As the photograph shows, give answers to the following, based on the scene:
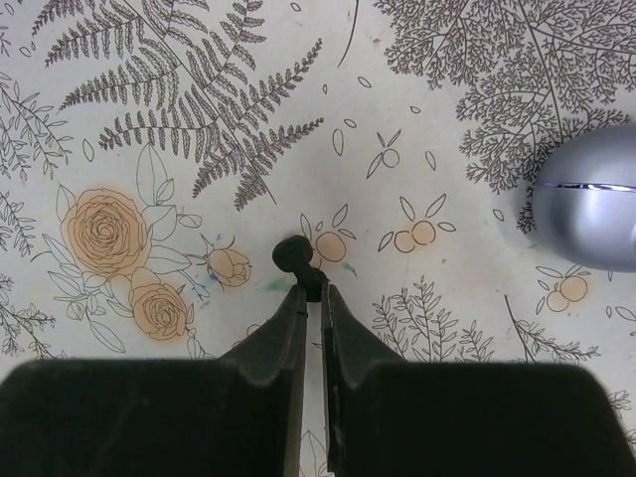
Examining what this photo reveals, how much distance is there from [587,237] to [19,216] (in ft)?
0.740

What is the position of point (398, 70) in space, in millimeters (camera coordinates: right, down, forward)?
(29, -63, 142)

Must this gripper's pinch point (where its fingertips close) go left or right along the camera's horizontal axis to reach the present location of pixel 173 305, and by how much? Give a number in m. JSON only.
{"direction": "left", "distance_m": 0.063}

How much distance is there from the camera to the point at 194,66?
5.96 inches

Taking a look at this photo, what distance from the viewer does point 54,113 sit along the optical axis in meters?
0.162

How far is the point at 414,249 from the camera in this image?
6.05 inches

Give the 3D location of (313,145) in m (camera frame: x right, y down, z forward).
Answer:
(-0.002, -0.038, 0.151)

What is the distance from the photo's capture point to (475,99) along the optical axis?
0.141 m

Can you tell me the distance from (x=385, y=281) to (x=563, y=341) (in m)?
0.074

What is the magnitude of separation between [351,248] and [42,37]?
5.99 inches

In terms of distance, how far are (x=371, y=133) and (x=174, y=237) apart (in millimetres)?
92

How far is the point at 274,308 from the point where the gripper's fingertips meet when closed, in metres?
0.025

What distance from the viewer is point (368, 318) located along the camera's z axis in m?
0.161

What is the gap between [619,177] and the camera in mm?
115

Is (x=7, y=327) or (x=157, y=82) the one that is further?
(x=7, y=327)

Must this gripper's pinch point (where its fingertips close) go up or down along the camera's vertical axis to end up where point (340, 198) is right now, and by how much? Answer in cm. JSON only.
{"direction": "up", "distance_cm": 3.7}

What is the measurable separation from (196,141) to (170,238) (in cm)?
4.2

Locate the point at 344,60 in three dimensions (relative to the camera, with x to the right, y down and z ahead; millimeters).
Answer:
(10, -68, 144)

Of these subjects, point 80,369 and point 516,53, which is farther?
point 516,53

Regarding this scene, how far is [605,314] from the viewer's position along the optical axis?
149 millimetres

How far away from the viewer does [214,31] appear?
0.148 meters

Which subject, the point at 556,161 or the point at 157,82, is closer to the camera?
the point at 556,161

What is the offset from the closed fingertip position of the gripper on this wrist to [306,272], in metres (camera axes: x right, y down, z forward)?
(-0.003, -0.007, 0.006)

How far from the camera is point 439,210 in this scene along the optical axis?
0.491 ft

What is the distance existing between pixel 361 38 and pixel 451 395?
0.461 feet

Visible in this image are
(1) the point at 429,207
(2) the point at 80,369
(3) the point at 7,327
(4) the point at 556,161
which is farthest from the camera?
(3) the point at 7,327

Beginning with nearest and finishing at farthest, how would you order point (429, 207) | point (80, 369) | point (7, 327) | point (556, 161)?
point (80, 369), point (556, 161), point (429, 207), point (7, 327)
